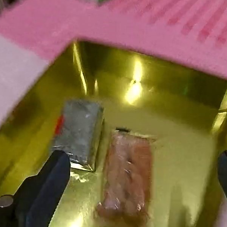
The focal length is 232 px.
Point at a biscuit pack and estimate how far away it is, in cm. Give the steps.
Location: (128, 173)
Opposite edges: (104, 174), (151, 183)
Apparent span = √((151 − 104)² + (183 − 174)²) = 48 px
Actual span ≈ 3.6 cm
Depth = focal length × actual span / apparent span = 232 × 3.6 / 48 = 17.4 cm
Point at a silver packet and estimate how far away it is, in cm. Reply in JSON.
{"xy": [79, 133], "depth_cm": 18.3}
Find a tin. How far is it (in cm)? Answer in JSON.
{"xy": [156, 69], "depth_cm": 21.9}
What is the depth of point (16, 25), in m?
0.333
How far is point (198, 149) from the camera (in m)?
0.205
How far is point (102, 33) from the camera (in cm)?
31.2
